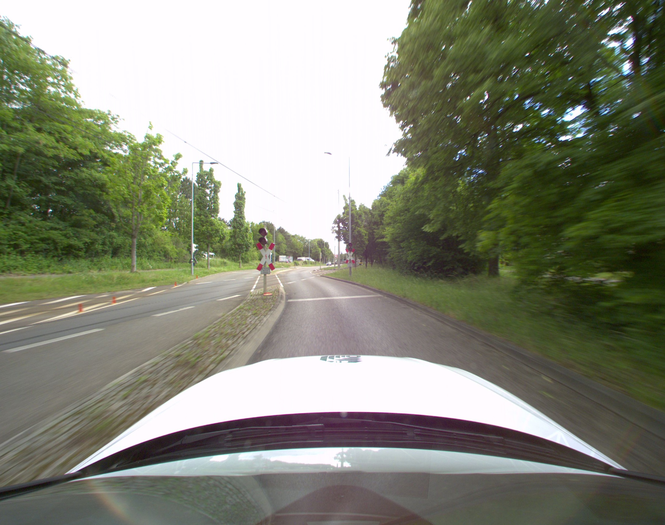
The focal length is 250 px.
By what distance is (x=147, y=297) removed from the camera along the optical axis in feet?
37.0

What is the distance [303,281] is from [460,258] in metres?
11.6

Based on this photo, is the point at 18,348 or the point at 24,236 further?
the point at 24,236

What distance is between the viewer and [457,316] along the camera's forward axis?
5799 millimetres

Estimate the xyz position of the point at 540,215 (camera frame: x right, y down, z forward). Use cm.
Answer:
(355, -78, 434)

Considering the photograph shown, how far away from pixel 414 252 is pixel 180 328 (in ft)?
46.3

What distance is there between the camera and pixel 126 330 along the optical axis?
5.91 metres

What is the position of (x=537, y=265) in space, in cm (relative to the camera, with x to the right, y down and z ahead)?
(404, 9, 502)

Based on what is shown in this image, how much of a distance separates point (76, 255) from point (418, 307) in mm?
24370

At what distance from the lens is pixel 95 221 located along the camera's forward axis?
18.6 m

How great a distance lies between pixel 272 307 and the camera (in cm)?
790

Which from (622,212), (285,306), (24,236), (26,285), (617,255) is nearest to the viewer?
(622,212)

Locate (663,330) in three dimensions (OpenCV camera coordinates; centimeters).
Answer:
(356, 75, 271)

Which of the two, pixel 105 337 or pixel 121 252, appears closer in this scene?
pixel 105 337

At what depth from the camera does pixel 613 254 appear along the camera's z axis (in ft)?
12.7

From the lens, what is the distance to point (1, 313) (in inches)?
307

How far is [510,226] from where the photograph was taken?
14.7 ft

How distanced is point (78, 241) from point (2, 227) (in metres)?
3.68

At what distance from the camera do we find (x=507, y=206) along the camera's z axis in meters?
4.16

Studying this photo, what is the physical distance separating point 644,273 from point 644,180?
135 cm

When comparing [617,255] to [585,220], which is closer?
[585,220]

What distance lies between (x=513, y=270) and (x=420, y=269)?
15348 millimetres

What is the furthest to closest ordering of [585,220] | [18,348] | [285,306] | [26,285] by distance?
[26,285] > [285,306] > [18,348] > [585,220]
